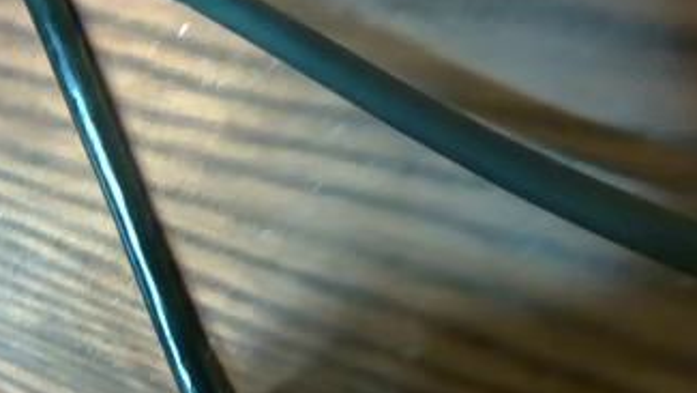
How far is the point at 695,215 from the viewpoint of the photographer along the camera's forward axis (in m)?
0.068

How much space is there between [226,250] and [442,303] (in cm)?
2.9

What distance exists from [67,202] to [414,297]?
0.176 feet

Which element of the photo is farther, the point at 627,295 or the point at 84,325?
the point at 84,325

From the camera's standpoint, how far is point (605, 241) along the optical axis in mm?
72

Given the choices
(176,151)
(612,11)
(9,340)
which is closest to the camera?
(612,11)

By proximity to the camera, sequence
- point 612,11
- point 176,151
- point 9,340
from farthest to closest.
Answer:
1. point 9,340
2. point 176,151
3. point 612,11

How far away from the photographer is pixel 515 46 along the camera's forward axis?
71 mm

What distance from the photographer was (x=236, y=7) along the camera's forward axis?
81 mm

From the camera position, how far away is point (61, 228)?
102 mm

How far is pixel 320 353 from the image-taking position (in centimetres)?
8.9

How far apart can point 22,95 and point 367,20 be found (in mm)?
54

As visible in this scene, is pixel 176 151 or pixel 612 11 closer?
pixel 612 11

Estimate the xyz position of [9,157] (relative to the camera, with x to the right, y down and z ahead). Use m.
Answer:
(-0.052, -0.006, 0.102)

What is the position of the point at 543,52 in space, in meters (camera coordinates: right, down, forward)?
(0.018, -0.013, 0.070)

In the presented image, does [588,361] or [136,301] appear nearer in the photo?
[588,361]

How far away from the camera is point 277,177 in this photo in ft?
0.278

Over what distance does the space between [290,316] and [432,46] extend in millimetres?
38

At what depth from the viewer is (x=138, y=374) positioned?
10.3cm

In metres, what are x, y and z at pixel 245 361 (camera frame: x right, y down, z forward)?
(-0.014, 0.023, 0.094)

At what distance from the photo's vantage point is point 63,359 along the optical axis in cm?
10.9

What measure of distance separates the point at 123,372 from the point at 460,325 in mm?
55
